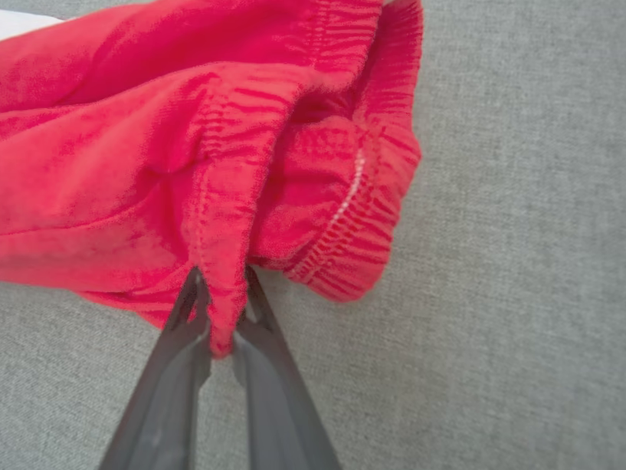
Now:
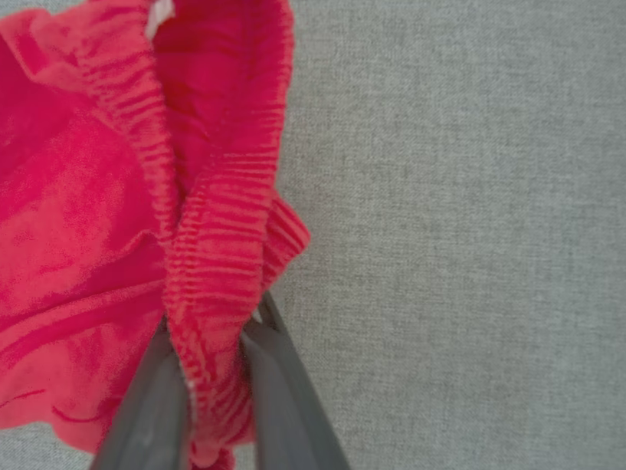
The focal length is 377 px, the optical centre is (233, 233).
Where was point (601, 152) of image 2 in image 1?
out of view
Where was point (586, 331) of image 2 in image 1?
out of view
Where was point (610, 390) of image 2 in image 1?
out of view
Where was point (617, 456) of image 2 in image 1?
out of view
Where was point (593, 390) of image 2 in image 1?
out of view
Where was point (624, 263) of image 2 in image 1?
out of view
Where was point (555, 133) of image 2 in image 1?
out of view
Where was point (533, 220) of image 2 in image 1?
out of view
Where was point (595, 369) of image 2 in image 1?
out of view
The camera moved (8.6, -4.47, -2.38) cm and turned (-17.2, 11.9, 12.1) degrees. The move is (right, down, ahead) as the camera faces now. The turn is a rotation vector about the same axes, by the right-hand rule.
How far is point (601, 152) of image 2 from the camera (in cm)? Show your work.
Same point in image 1: out of view, so can't triangulate
Estimated depth ≈ 12.3 cm
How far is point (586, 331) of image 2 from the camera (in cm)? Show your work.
Same point in image 1: out of view, so can't triangulate
Estimated depth ≈ 11.8 cm
